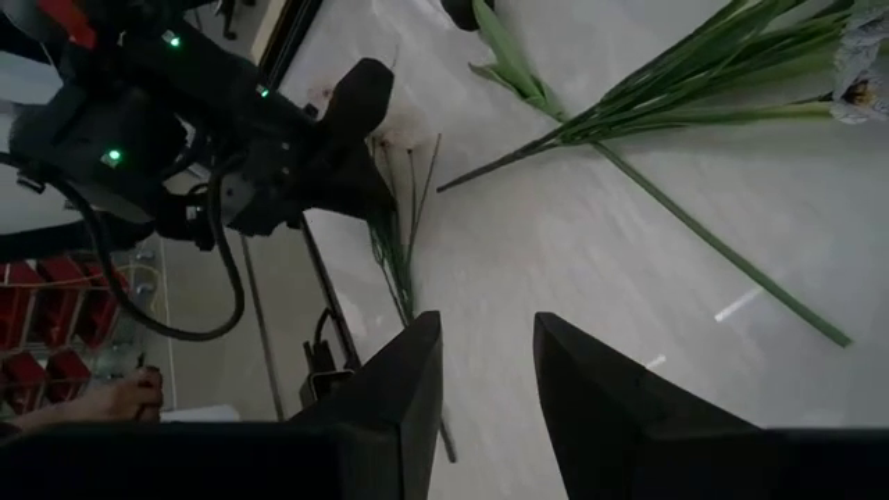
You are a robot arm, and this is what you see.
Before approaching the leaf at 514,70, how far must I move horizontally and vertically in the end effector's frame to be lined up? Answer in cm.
To center the leaf at 514,70 on the tool axis, the gripper moves 3.3 cm to the right and 6.4 cm up.

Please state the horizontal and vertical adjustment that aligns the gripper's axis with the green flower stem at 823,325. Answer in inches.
Move the gripper 5.6 in to the right and 1.4 in down.

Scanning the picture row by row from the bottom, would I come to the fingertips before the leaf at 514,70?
Yes.

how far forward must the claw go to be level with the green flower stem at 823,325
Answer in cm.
Estimated 6.4 cm.

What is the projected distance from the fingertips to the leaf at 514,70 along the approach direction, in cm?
22.7 cm more.

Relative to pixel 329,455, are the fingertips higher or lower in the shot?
The fingertips are higher in the shot.

